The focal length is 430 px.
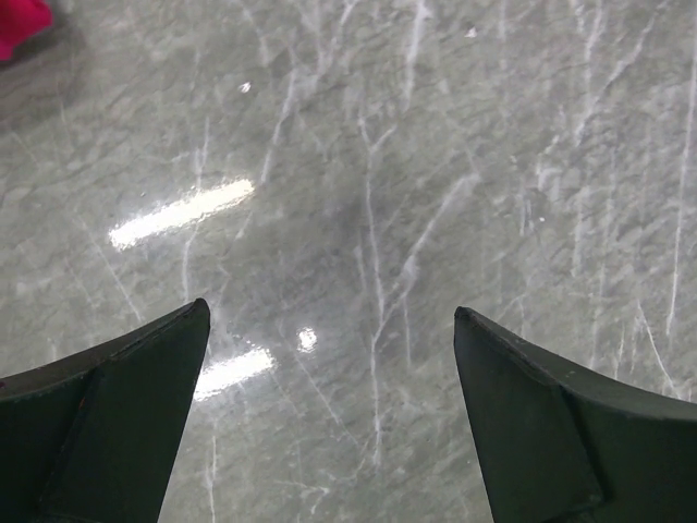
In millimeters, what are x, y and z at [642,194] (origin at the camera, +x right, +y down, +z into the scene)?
(260, -61, 371)

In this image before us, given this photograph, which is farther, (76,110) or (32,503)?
(76,110)

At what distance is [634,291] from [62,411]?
43.6 centimetres

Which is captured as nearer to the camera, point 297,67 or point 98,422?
point 98,422

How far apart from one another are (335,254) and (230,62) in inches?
6.10

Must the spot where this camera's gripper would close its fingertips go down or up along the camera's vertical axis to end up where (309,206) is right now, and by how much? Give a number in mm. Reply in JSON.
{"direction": "up", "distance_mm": 61}

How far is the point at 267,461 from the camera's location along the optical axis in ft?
1.097

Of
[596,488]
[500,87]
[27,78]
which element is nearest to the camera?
[596,488]

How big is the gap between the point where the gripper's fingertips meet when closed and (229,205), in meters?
0.186

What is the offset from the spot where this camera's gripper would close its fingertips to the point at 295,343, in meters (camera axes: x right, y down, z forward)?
(-0.033, 0.043, 0.178)

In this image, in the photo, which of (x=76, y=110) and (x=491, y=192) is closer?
(x=76, y=110)

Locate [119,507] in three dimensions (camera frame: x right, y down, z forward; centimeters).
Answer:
(-5.0, 5.4, 9.3)

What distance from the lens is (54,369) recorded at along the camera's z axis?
0.086 metres

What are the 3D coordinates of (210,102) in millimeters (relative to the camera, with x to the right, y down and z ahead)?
(-95, -113, 296)

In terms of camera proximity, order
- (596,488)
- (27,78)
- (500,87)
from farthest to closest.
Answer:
(500,87) → (27,78) → (596,488)

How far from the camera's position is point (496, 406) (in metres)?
0.108

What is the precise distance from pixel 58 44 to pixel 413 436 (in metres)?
0.386

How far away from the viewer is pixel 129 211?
294 mm

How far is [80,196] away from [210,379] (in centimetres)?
15.8

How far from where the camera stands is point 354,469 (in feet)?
1.146

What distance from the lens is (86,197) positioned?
0.288 metres

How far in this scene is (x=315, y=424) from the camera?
338 mm

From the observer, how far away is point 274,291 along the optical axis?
320 millimetres

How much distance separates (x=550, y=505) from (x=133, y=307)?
0.293 metres

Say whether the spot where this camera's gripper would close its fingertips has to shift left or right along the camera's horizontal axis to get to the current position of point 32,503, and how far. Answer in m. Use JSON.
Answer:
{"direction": "left", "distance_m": 0.047}

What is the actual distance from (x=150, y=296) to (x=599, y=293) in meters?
0.371

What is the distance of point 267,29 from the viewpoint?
0.977 ft
